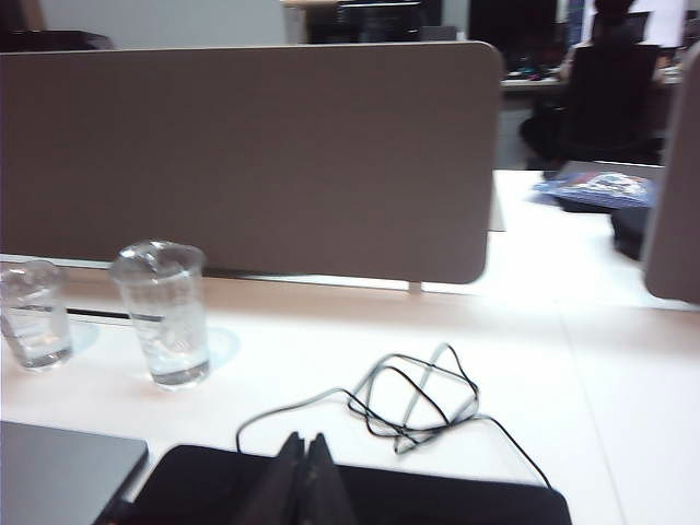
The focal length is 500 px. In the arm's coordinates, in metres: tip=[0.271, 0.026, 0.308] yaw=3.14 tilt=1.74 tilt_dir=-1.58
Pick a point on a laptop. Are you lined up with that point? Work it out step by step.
Laptop: at (63, 476)
Spot straight below the gripper: below the picture
Error right in the picture ≈ -0.254 m
Error up in the picture ≈ 0.252 m
Picture right, in the arm's axes = (cos(yaw), sin(yaw)) = (cos(3.14), sin(3.14)) = (-1.000, 0.002)
Picture up, in the arm's axes = (-sin(yaw), cos(yaw)) = (-0.002, -1.000)
Move = error right × picture right + error up × picture up = -0.254 × (-1.000, 0.002) + 0.252 × (-0.002, -1.000) = (0.253, -0.253) m
Target = tip + move = (0.271, 0.026) + (0.253, -0.253) = (0.524, -0.227) m
Length of the move = √(0.253² + (-0.253)²) = 0.358 m
Lined up (within 0.02 m)? 0.358 ≥ 0.02, so no
